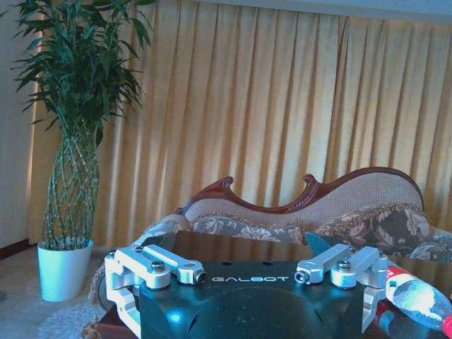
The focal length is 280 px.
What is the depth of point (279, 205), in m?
2.493
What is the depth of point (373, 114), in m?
2.464
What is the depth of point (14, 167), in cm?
233.3
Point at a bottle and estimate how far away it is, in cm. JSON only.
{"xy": [417, 298], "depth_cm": 42.5}
